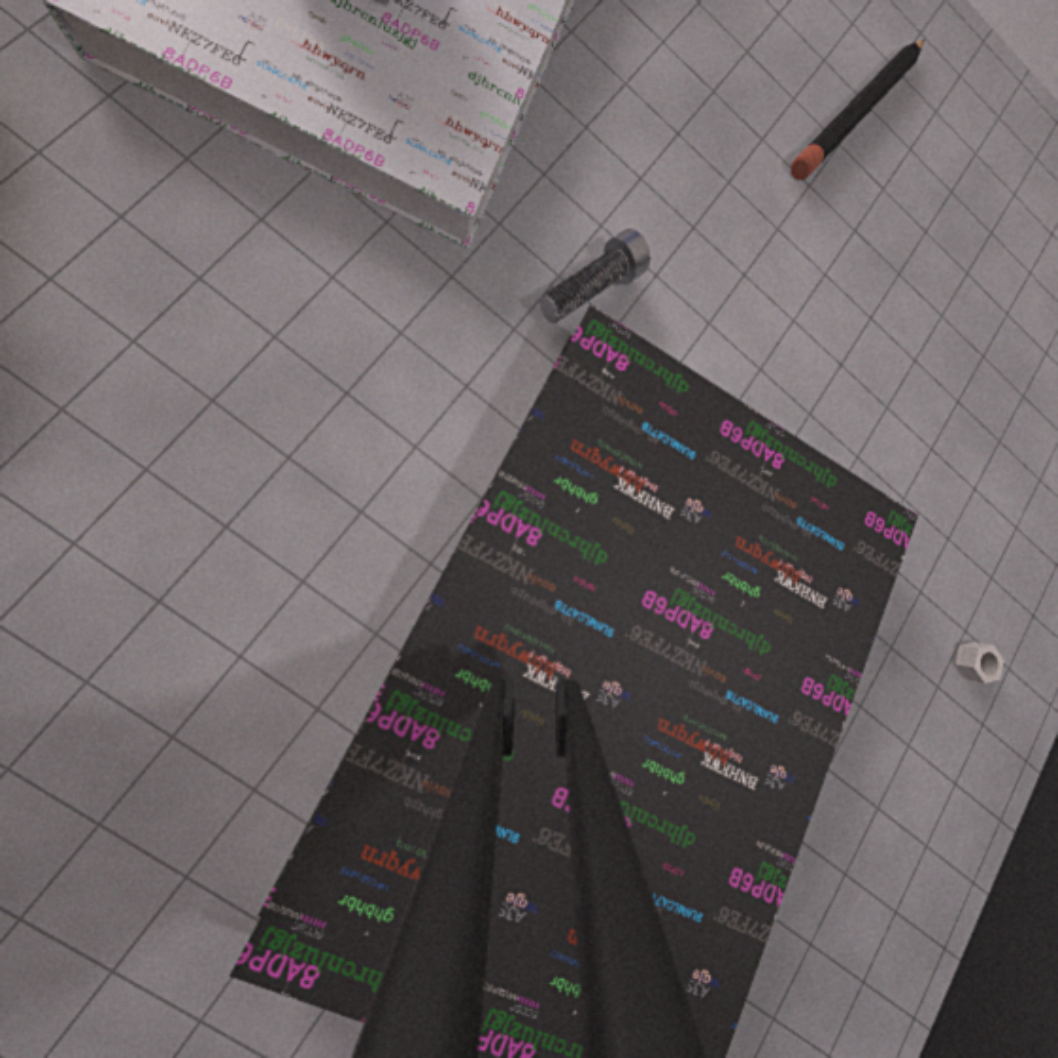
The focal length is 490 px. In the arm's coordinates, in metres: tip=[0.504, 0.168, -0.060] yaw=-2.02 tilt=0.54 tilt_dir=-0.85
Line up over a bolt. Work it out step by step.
Bolt: pixel (599, 274)
Going straight down, the gripper lands at: (516, 676)
Offset right in the image ≈ 0.032 m
Offset up in the image ≈ 0.152 m
Image right, in the arm's axes = (cos(yaw), sin(yaw)) = (cos(-2.02), sin(-2.02)) = (-0.434, -0.901)
Image up, in the arm's axes = (-sin(yaw), cos(yaw)) = (0.901, -0.434)
Move = offset right × image right + offset up × image up = 0.032 × (-0.434, -0.901) + 0.152 × (0.901, -0.434) = (0.123, -0.095) m
New position = tip + move = (0.504, 0.168) + (0.123, -0.095) = (0.627, 0.073) m
Length of the move = √(0.123² + (-0.095)²) = 0.155 m
Lined up before moving (within 0.02 m)? 0.155 ≥ 0.02, so no
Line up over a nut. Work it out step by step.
Nut: pixel (979, 662)
Going straight down, the gripper lands at: (516, 676)
Offset right in the image ≈ 0.220 m
Offset up in the image ≈ -0.004 m
Image right, in the arm's axes = (cos(yaw), sin(yaw)) = (cos(-2.02), sin(-2.02)) = (-0.434, -0.901)
Image up, in the arm's axes = (-sin(yaw), cos(yaw)) = (0.901, -0.434)
Move = offset right × image right + offset up × image up = 0.220 × (-0.434, -0.901) + (-0.004) × (0.901, -0.434) = (-0.099, -0.196) m
New position = tip + move = (0.504, 0.168) + (-0.099, -0.196) = (0.405, -0.028) m
Length of the move = √((-0.099)² + (-0.196)²) = 0.220 m
Lined up before moving (within 0.02 m)? 0.220 ≥ 0.02, so no
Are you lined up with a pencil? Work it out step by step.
Pencil: pixel (854, 112)
Going straight down, the gripper lands at: (516, 676)
Offset right in the image ≈ 0.163 m
Offset up in the image ≈ 0.257 m
Image right, in the arm's axes = (cos(yaw), sin(yaw)) = (cos(-2.02), sin(-2.02)) = (-0.434, -0.901)
Image up, in the arm's axes = (-sin(yaw), cos(yaw)) = (0.901, -0.434)
Move = offset right × image right + offset up × image up = 0.163 × (-0.434, -0.901) + 0.257 × (0.901, -0.434) = (0.161, -0.258) m
New position = tip + move = (0.504, 0.168) + (0.161, -0.258) = (0.665, -0.090) m
Length of the move = √(0.161² + (-0.258)²) = 0.304 m
Lined up (within 0.02 m)? 0.304 ≥ 0.02, so no
